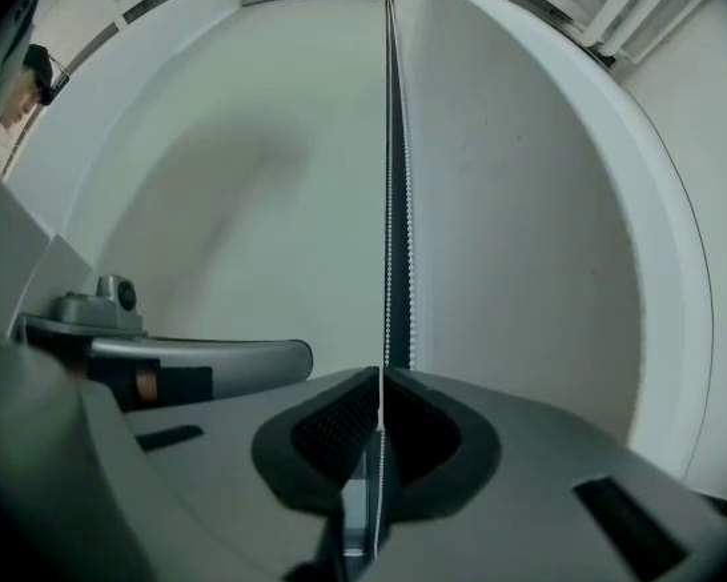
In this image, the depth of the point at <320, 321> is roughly 210 millimetres.
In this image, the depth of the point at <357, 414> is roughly 90 millimetres.
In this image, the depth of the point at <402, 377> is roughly 99 millimetres.
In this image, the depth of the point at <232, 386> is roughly 75 millimetres.
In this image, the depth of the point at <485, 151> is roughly 84 millimetres.
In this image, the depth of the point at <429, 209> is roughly 186 millimetres.
